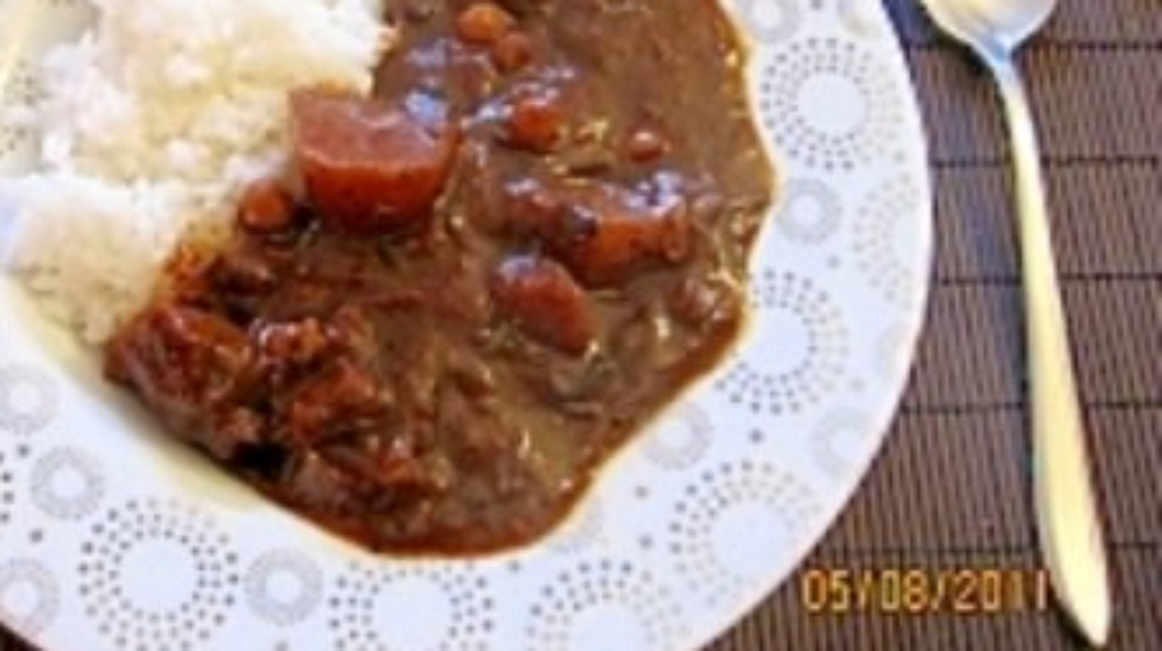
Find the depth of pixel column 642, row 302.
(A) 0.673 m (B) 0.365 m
(A) 0.673 m
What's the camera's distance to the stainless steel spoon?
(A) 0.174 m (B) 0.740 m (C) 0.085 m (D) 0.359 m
(B) 0.740 m
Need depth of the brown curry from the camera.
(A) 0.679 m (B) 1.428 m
(A) 0.679 m
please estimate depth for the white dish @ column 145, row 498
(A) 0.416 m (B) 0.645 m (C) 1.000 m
(B) 0.645 m
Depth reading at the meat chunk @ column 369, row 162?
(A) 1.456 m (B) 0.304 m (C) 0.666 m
(C) 0.666 m
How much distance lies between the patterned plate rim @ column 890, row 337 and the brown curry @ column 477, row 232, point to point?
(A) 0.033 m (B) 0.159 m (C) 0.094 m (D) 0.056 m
(C) 0.094 m
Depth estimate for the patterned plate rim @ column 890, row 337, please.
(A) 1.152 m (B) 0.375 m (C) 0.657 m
(C) 0.657 m
